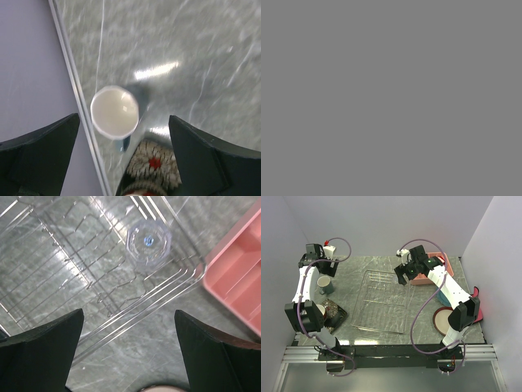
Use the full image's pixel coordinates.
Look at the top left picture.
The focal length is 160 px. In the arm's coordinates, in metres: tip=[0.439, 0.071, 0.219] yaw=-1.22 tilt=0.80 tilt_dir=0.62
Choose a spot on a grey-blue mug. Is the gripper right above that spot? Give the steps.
Grey-blue mug: at (115, 112)
Going straight down, the gripper lands at: (153, 96)
Gap right in the image ≈ -0.059 m
Gap up in the image ≈ -0.023 m
Image right, in the arm's axes = (cos(yaw), sin(yaw)) = (cos(-1.22), sin(-1.22)) = (0.344, -0.939)
Image up, in the arm's axes = (-sin(yaw), cos(yaw)) = (0.939, 0.344)
Move = gap right · image right + gap up · image up = -0.059 · (0.344, -0.939) + (-0.023) · (0.939, 0.344) = (-0.042, 0.047) m
New position = tip + move = (0.439, 0.071) + (-0.042, 0.047) = (0.397, 0.118) m
Length of the move = √((-0.042)² + 0.047²) = 0.063 m
Lined up (within 0.02 m)? 0.063 ≥ 0.02, so no
